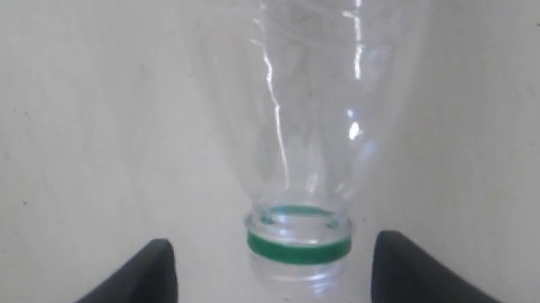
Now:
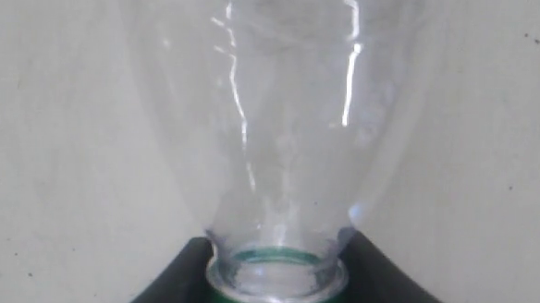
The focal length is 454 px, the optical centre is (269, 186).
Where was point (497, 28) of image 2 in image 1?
[510, 24]
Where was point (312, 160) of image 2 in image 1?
[352, 177]
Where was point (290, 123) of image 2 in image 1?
[326, 146]
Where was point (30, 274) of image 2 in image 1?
out of view
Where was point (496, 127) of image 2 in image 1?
[528, 117]
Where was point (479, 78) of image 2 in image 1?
[502, 75]
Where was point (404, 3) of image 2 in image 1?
[415, 18]
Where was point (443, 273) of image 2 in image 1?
[502, 269]
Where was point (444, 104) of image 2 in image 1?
[471, 105]
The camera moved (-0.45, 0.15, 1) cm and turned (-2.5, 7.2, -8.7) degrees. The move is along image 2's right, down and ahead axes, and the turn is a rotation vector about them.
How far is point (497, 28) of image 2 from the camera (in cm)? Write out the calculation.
In image 1: (510, 24)
Lens distortion: small
Corrected for the turn = (510, 24) rotated by (2.5, -7.2, 8.7) degrees = (466, 44)
Parallax in x = 466 − 497 = -31 px
Pixels from centre = 466 − 269 = 197 px
Depth = (focal length × move right − pixels from centre × move ahead) ÷ parallax = (454 × (-0.45) − 197 × 1) ÷ (-31) = (-204.3 − 197) ÷ (-31) = -401.3 ÷ (-31) = 12.9 cm
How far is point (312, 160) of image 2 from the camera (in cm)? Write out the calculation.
In image 1: (352, 177)
Lens distortion: small
Corrected for the turn = (352, 177) rotated by (2.5, -7.2, 8.7) degrees = (296, 166)
Parallax in x = 296 − 312 = -16 px
Pixels from centre = 296 − 269 = 27 px
Depth = (focal length × move right − pixels from centre × move ahead) ÷ parallax = (454 × (-0.45) − 27 × 1) ÷ (-16) = (-204.3 − 27) ÷ (-16) = -231.3 ÷ (-16) = 14.5 cm
